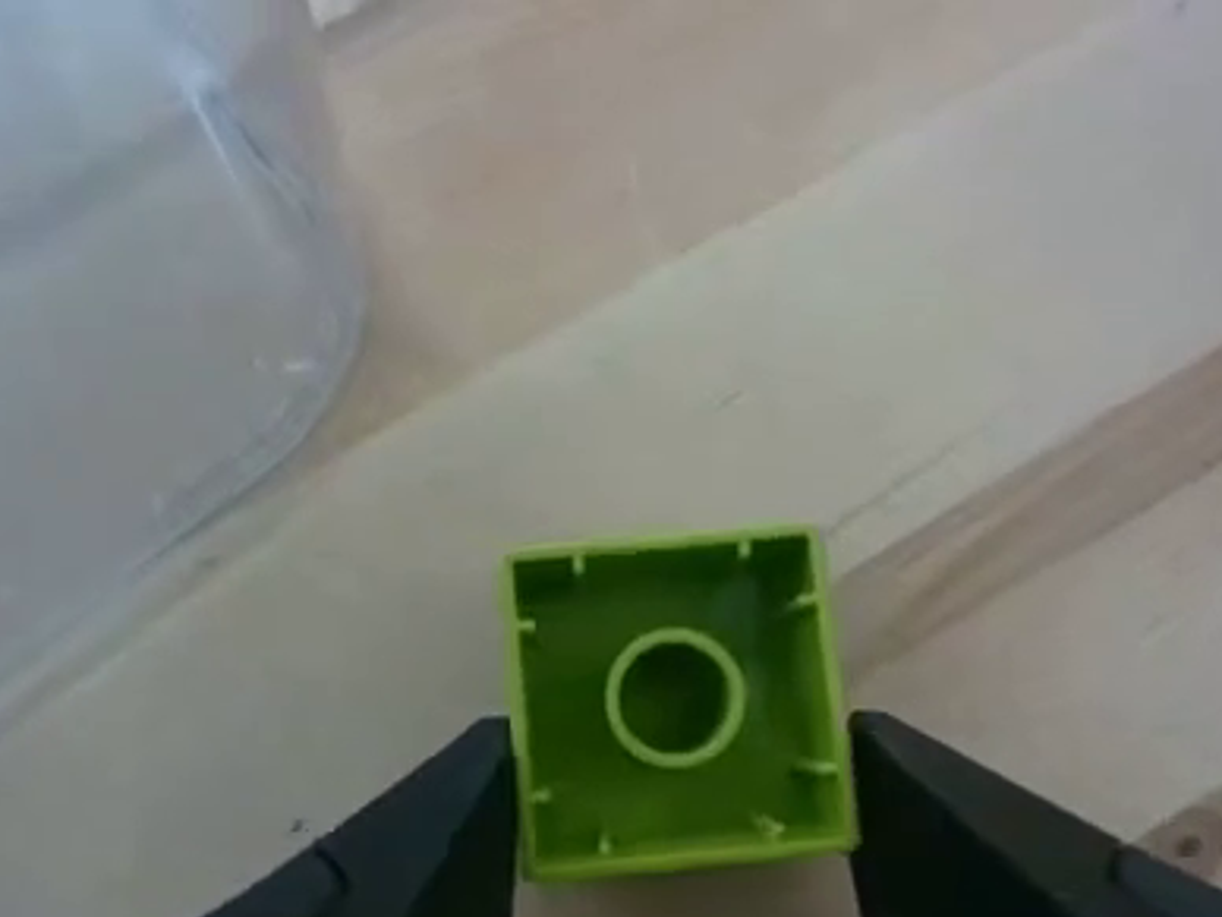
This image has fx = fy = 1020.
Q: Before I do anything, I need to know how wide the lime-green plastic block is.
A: Around 1.3 inches
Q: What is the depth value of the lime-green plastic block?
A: Around 4.1 inches
